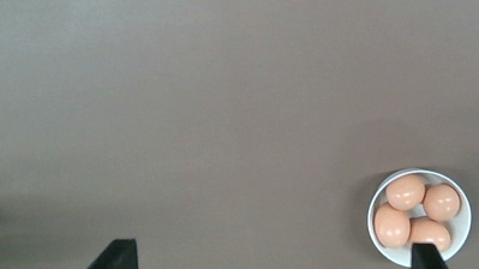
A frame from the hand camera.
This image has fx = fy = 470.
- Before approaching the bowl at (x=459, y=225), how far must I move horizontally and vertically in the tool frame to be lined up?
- To line the gripper up with the bowl at (x=459, y=225) in its own frame, it should move 19.0 cm right and 14.9 cm down.
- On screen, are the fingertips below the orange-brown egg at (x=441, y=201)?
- Yes.
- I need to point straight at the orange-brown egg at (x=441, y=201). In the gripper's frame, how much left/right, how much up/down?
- In the tool frame, pointing the fingers straight at the orange-brown egg at (x=441, y=201) calls for a shift of 16.5 cm right and 11.6 cm down.
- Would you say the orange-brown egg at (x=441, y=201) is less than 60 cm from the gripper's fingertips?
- Yes.
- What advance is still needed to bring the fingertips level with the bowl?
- In the pointing direction, the distance still to close between the jaws and the bowl is 36.1 cm.
